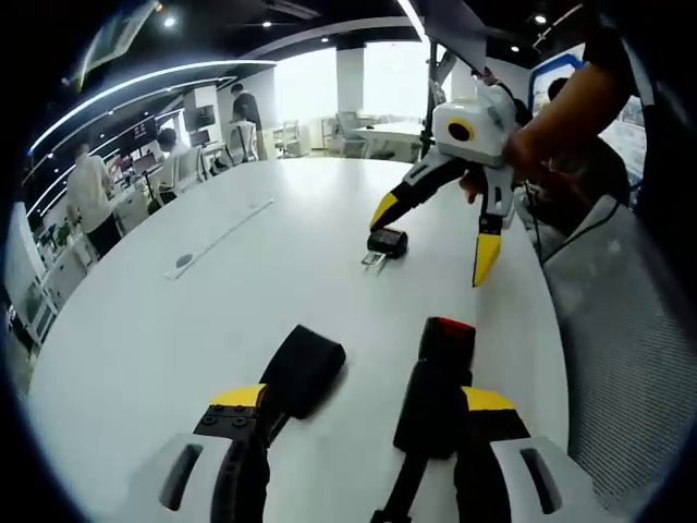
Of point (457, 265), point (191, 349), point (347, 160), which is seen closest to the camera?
point (191, 349)

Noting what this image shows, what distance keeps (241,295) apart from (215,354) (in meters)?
0.090

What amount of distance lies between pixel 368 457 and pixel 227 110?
20.705ft

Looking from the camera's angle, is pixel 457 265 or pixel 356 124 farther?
pixel 356 124

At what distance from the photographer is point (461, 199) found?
0.489 meters

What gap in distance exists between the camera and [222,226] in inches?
16.81

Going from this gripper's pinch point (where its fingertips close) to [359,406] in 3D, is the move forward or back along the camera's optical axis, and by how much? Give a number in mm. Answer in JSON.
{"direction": "forward", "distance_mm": 58}

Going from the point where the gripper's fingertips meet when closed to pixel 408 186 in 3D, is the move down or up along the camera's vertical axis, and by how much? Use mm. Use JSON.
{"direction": "up", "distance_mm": 161}

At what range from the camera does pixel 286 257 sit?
32.9cm

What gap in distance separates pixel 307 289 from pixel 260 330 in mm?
78

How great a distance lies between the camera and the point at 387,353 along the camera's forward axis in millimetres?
213

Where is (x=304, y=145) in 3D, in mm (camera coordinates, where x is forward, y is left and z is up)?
(3821, 1089, 2588)

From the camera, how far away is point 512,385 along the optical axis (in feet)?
0.568

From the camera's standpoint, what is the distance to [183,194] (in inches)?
27.42

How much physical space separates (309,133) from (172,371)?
4845 millimetres

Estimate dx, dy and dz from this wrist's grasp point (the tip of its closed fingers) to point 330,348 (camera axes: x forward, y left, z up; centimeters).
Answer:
(7.1, 2.9, 0.2)

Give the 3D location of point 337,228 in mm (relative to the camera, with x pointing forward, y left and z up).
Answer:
(388, 41, 88)

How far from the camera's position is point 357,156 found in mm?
2186

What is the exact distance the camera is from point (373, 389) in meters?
0.186

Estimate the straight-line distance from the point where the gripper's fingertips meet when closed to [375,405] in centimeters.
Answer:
7.6

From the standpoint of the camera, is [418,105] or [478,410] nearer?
[478,410]

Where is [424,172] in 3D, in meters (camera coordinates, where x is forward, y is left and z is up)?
(0.228, -0.069, 0.118)

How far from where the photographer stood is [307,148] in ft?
12.809

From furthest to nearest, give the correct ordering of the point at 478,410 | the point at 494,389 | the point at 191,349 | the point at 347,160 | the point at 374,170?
the point at 347,160 > the point at 374,170 > the point at 191,349 > the point at 494,389 > the point at 478,410

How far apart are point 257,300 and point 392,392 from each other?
0.626 feet

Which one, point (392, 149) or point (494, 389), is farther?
point (392, 149)

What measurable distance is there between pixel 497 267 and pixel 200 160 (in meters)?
2.828
